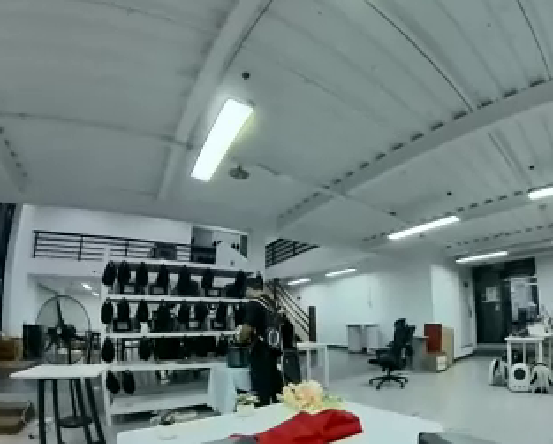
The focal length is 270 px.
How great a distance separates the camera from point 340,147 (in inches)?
108.42

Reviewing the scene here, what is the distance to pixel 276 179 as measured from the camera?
3493 millimetres

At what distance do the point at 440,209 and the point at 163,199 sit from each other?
4.017 metres

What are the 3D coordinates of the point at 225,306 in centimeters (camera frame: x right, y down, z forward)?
(-68.5, 104.9, 336.6)

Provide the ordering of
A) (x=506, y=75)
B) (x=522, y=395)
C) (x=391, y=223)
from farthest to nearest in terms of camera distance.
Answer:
(x=391, y=223) → (x=522, y=395) → (x=506, y=75)

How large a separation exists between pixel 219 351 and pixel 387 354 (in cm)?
247.0

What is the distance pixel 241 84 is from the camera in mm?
2106

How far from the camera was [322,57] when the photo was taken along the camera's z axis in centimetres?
181.4

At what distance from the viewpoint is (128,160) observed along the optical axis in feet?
9.955

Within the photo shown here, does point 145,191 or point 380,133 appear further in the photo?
point 145,191

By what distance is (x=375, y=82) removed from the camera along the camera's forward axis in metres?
1.926

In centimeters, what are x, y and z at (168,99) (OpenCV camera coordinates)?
(-88.8, -100.9, 224.4)

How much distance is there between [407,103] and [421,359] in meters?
4.617

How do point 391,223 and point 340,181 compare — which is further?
point 391,223

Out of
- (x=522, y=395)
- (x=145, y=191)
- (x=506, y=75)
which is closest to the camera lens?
(x=506, y=75)

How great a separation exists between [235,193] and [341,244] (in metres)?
2.269

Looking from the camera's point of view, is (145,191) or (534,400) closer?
(534,400)

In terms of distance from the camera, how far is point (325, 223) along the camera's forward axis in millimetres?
4770

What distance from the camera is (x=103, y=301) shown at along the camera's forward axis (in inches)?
106.98

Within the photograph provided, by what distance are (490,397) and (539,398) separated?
0.645m

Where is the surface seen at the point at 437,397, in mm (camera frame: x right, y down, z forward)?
(2036, 2211, 2505)

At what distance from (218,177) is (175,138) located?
3.546 ft

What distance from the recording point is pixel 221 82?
209.7 cm
